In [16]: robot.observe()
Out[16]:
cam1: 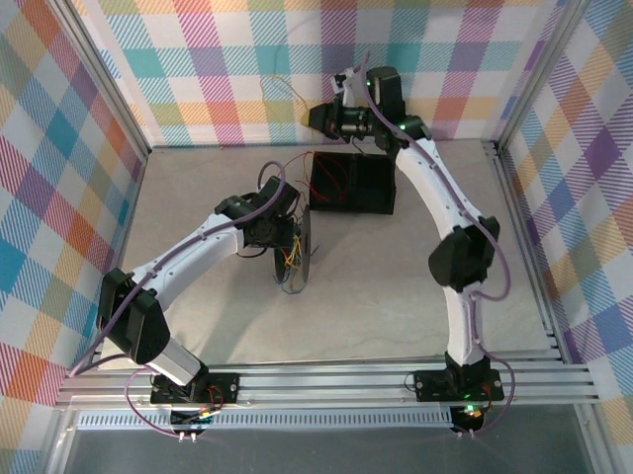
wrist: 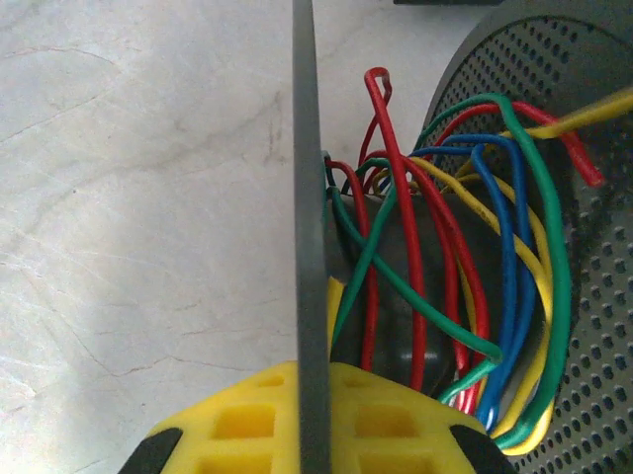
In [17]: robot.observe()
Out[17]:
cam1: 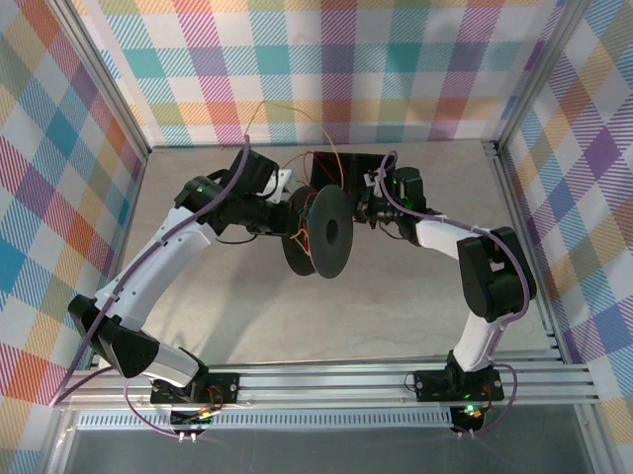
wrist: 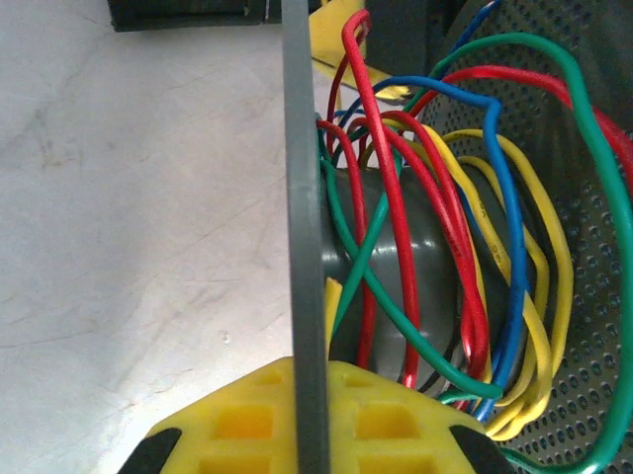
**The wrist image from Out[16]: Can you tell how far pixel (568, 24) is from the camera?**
Roughly 8.9cm

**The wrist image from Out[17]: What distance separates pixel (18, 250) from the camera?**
Roughly 28.2cm

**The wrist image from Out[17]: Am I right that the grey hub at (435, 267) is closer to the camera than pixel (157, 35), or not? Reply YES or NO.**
YES

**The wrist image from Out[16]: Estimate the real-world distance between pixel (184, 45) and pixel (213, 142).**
Roughly 6.3cm

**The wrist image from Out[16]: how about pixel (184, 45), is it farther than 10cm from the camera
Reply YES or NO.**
YES

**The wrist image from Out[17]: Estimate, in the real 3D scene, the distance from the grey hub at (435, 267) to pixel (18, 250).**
Roughly 30.4cm

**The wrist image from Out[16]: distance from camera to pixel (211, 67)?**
Roughly 23.8cm

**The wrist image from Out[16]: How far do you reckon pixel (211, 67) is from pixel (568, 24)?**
Roughly 20.0cm

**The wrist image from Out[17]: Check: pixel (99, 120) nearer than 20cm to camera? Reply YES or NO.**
NO

